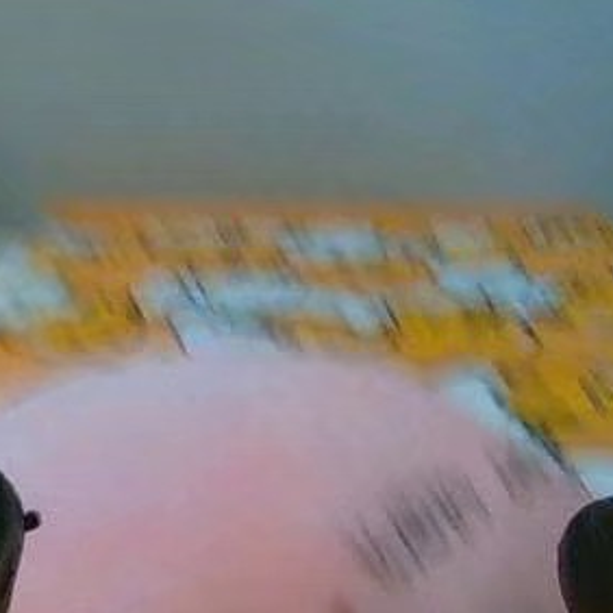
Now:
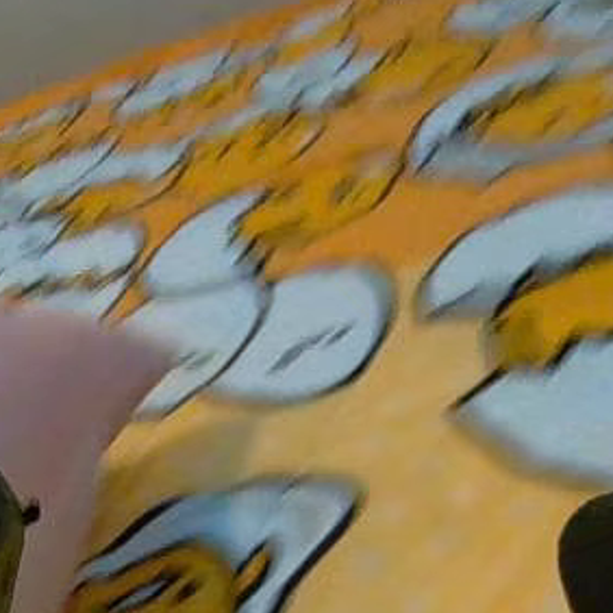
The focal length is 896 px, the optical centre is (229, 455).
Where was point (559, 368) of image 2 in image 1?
out of view
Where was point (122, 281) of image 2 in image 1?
hidden
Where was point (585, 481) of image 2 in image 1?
out of view
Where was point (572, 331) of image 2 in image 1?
out of view
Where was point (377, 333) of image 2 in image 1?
out of view
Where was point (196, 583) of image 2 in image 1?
out of view
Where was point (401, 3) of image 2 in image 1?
[556, 249]
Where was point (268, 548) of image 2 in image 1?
out of view
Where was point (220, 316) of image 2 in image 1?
hidden
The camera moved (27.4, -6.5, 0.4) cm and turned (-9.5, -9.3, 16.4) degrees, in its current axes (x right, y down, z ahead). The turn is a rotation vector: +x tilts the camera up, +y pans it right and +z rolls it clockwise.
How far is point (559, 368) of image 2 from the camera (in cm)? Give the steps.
Match in image 1: out of view, so can't triangulate
Depth ≈ 36.0 cm
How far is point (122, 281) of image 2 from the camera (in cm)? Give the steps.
Match in image 1: hidden, so can't triangulate
Depth ≈ 62.1 cm
